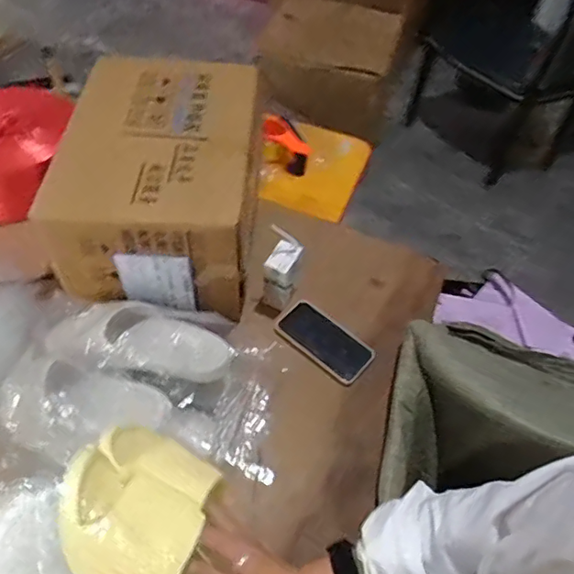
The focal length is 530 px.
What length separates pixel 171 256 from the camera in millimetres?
756

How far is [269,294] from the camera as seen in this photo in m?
0.900

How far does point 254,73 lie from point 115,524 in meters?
0.690

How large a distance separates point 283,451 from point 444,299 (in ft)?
1.510

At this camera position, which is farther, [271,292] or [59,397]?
[271,292]

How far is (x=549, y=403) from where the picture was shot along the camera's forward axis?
75.3cm

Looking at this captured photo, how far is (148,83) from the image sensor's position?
861 millimetres

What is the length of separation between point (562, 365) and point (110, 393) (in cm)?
69.4

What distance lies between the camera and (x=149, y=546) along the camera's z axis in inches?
17.34

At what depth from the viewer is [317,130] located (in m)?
1.138

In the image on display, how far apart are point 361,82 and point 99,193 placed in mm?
1277

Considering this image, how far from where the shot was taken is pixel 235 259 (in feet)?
2.465

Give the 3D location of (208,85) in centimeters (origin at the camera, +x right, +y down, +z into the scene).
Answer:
(-12.5, -32.1, 84.5)

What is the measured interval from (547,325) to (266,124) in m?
0.692

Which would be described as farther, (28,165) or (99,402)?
(28,165)

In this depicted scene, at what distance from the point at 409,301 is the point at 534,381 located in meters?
0.285

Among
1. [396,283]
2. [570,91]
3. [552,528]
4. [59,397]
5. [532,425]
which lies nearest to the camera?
[552,528]

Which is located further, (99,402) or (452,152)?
(452,152)

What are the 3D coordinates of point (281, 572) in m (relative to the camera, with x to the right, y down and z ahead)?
(-0.005, 0.258, 0.479)

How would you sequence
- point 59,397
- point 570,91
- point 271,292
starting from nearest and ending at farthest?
1. point 59,397
2. point 271,292
3. point 570,91

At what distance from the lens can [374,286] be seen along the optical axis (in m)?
0.995

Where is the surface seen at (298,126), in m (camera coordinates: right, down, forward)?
(0.025, -0.344, 1.136)

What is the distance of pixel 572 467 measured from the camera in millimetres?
374
